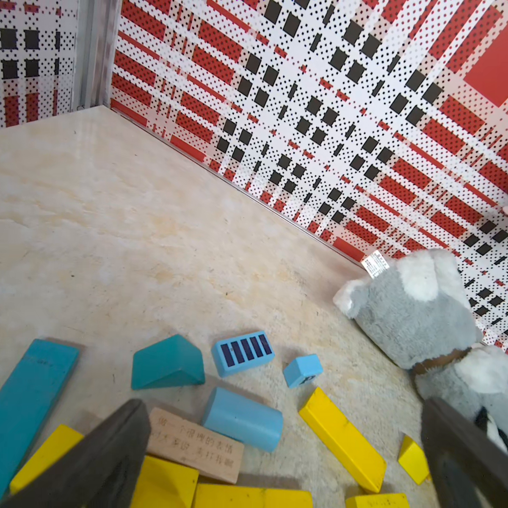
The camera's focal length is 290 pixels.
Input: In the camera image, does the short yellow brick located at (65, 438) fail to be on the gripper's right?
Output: Yes.
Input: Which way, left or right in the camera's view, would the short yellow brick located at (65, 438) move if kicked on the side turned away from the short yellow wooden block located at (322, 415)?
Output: Right.
